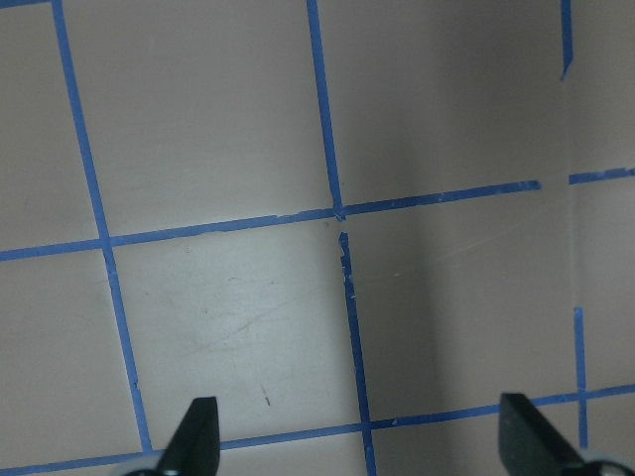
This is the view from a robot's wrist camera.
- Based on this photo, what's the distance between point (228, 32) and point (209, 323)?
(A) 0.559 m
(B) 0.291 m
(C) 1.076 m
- (B)
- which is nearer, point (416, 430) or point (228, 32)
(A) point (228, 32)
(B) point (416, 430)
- (A)
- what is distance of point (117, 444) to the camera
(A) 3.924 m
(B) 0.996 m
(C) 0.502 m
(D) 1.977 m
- (C)
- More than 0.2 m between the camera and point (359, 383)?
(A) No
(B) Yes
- (B)
